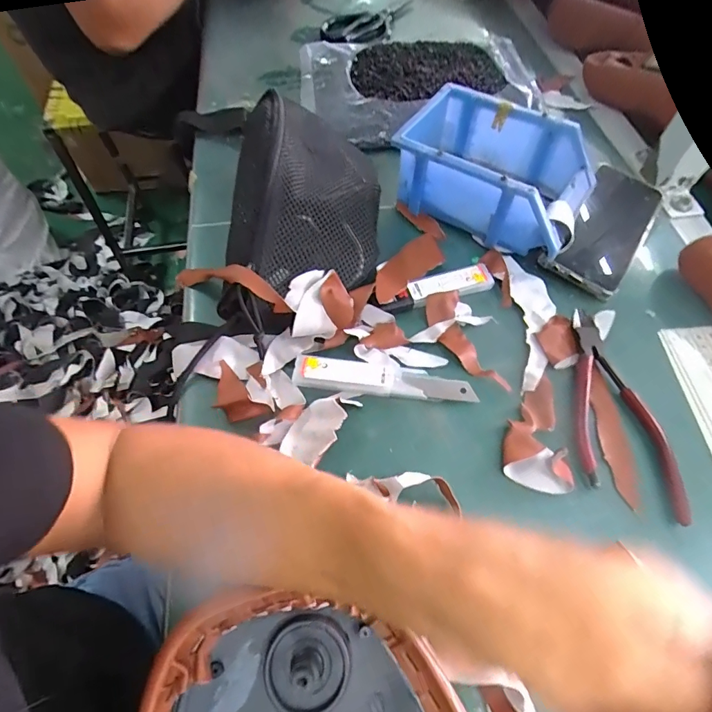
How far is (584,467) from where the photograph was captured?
0.317 m

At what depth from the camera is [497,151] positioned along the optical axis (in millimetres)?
478

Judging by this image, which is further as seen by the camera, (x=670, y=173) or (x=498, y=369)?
(x=670, y=173)

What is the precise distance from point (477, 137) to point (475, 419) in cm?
32.2

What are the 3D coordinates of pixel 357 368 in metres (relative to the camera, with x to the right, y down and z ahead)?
(0.001, 0.010, 0.354)

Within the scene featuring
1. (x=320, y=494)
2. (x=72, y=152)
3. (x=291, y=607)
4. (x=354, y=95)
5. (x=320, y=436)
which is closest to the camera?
(x=320, y=494)

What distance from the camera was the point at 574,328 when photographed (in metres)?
0.379

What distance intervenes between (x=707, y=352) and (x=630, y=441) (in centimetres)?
12.4

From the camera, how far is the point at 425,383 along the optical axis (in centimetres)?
35.1

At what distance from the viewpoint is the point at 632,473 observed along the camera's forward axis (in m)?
0.321

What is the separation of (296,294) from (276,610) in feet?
0.754

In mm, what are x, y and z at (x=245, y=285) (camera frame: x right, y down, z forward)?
(-88, -56, 348)

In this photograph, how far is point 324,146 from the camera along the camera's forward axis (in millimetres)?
432

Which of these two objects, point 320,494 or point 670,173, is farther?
point 670,173

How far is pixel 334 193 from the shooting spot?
39.5cm

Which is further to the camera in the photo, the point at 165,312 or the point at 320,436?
the point at 165,312

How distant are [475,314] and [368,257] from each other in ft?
0.364

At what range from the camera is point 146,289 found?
1.266 metres

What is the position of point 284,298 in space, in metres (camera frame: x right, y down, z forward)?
(-0.059, -0.047, 0.358)

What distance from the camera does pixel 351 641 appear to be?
0.225m

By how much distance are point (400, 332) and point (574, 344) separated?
0.149 metres

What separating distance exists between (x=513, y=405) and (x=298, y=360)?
177 mm

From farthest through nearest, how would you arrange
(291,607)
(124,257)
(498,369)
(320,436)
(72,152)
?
(124,257)
(72,152)
(498,369)
(320,436)
(291,607)
